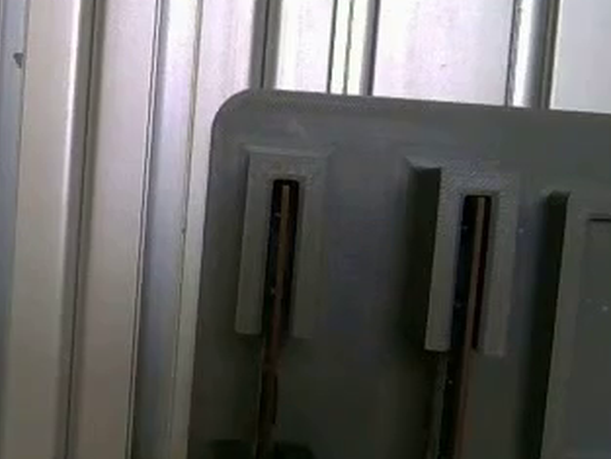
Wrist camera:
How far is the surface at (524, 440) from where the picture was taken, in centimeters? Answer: 17.1 cm
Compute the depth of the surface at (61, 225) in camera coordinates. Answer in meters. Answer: 0.171 m
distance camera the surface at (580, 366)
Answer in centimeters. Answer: 16.4 cm
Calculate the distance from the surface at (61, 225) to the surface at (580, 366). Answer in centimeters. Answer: 11.4 cm
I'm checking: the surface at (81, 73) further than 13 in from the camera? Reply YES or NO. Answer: NO
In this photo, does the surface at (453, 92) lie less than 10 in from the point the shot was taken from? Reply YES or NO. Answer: YES
